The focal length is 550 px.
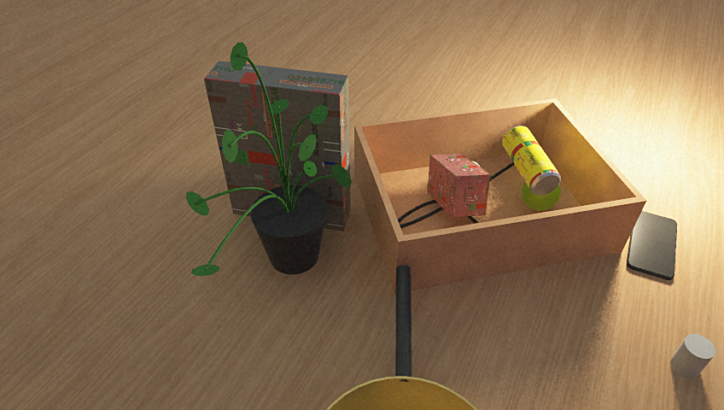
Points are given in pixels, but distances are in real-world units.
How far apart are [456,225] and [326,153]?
0.279 m

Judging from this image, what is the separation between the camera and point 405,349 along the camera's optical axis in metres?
0.737

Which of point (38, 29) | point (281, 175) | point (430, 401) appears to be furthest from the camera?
point (38, 29)

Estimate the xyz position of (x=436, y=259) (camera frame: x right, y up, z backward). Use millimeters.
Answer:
(113, -82, -834)

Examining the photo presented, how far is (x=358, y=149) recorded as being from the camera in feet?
3.283

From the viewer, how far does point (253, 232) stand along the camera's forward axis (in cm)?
96.7

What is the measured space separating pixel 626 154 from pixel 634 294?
1.241 ft

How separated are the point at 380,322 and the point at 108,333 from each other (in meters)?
0.403

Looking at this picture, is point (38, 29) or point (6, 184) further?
point (38, 29)

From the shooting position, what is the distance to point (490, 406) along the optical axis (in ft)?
2.407

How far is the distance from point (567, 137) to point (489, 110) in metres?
0.153

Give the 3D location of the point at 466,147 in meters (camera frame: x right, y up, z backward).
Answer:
(0.207, 0.114, -1.086)

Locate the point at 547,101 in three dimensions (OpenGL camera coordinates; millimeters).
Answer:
(358, 200, -1060)

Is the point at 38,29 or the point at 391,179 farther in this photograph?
the point at 38,29

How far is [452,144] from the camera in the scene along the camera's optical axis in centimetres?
107.3

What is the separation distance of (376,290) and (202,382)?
289mm

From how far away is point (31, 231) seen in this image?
3.177ft

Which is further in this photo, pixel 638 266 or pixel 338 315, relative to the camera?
pixel 638 266

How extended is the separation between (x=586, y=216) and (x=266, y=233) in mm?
489

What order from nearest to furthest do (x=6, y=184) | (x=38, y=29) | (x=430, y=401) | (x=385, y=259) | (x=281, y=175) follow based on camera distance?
(x=430, y=401) → (x=281, y=175) → (x=385, y=259) → (x=6, y=184) → (x=38, y=29)

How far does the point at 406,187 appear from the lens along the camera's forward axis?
41.41 inches

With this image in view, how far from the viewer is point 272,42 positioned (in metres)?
1.491

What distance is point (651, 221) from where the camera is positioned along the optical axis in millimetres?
978
